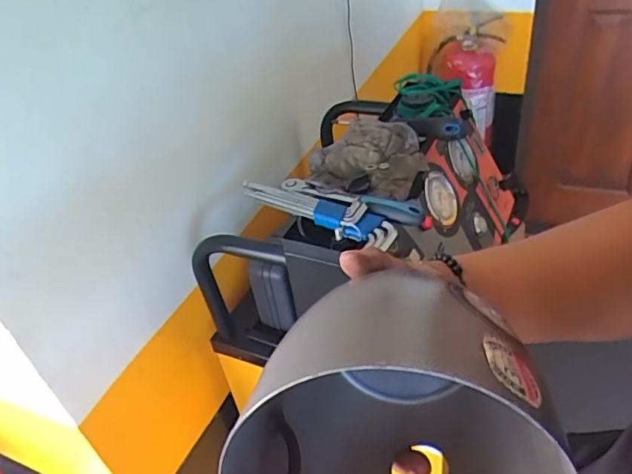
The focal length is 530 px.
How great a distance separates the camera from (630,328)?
0.40m

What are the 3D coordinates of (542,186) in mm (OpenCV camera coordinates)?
(788, -175, 1838)

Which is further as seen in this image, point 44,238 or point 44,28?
point 44,238

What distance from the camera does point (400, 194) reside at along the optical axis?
0.63m

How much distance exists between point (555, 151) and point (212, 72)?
1.19 m

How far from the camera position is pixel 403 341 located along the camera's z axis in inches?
11.45

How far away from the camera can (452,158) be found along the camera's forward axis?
799 mm

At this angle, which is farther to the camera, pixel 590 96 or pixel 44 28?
pixel 590 96

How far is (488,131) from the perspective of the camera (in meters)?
1.64

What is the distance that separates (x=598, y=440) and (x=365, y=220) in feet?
1.08

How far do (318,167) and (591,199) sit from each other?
149.4 cm

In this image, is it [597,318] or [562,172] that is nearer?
[597,318]

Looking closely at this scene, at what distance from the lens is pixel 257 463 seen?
0.26 meters

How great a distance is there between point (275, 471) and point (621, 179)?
1.90m

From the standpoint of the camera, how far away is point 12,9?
0.46m

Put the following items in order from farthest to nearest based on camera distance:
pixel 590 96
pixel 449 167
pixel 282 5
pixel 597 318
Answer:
pixel 590 96 → pixel 282 5 → pixel 449 167 → pixel 597 318

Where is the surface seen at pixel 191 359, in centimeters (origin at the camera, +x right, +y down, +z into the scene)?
(-18.3, 18.2, 79.5)

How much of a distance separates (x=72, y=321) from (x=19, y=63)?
275 mm

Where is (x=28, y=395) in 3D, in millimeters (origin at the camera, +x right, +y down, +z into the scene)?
(-356, 196, 673)

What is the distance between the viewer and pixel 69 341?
1.928 feet

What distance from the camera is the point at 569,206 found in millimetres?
1855

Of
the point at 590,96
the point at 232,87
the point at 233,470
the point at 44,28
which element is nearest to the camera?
the point at 233,470

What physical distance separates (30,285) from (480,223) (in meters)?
0.59
